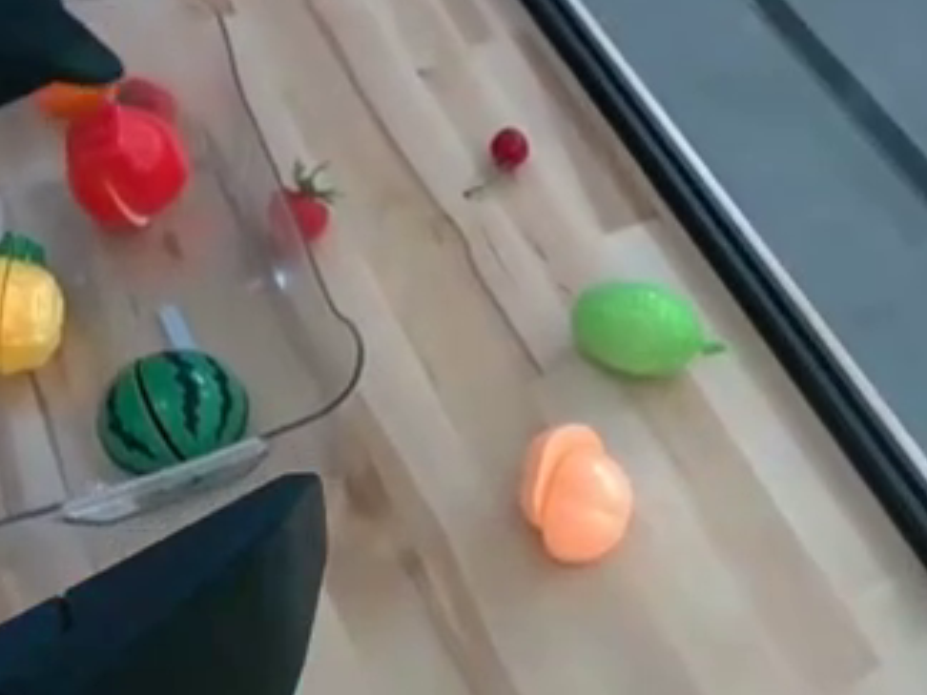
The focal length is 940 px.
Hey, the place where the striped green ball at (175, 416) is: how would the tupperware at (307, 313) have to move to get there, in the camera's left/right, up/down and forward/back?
left 1.8 centimeters, then down 4.6 centimeters, then back 12.3 centimeters

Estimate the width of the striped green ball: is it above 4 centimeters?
yes

